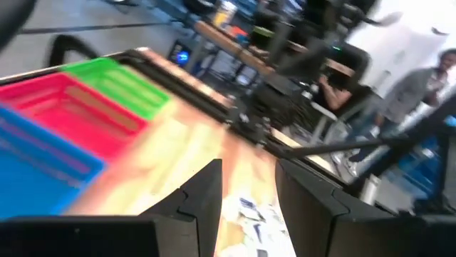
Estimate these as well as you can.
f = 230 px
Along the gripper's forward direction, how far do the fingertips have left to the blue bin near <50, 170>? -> 13.8 centimeters.
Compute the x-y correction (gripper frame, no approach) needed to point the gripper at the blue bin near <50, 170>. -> Left by 22.1 centimeters, down by 7.9 centimeters.
